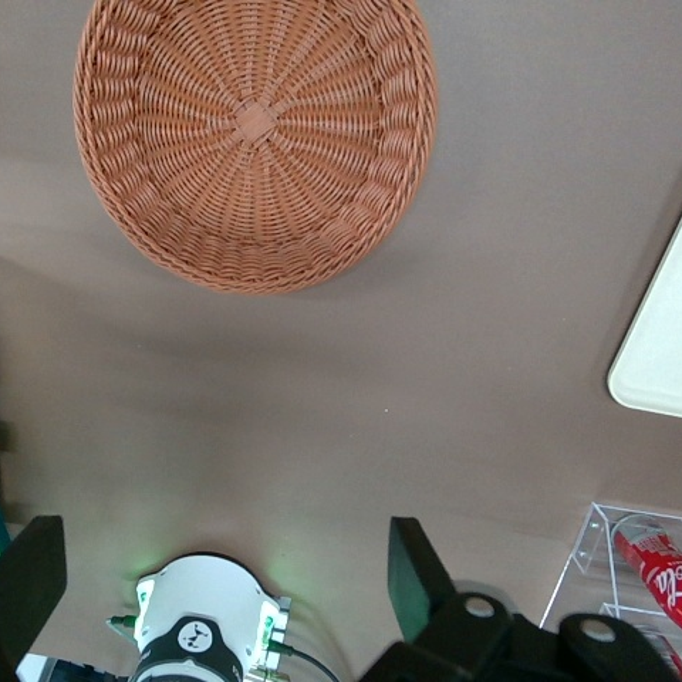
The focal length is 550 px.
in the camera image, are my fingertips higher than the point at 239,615 yes
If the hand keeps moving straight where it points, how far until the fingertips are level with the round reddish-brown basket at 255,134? ~36.5 cm
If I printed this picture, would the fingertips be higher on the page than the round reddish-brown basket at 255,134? no
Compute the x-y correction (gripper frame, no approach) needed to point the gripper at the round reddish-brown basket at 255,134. left: 0.1 cm, then up: 18.6 cm
